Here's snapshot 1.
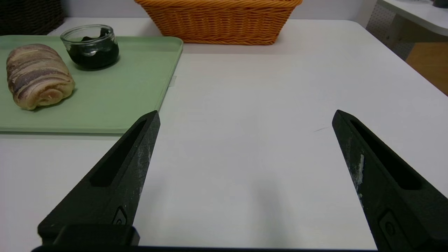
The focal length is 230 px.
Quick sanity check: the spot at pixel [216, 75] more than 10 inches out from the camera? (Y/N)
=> Y
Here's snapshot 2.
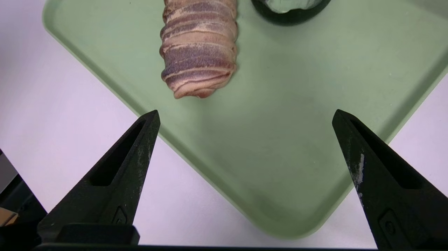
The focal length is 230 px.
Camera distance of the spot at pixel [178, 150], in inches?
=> about 8.4 inches
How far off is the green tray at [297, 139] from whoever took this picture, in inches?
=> about 7.6 inches
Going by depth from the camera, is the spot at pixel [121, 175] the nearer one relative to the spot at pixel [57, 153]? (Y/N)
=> Y
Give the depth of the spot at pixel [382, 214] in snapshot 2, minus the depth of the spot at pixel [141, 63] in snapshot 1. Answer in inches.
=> -12.1 inches
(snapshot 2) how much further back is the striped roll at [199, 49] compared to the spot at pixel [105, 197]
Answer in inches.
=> about 4.4 inches
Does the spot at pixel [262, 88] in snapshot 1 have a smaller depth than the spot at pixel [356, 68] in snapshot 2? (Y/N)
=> N
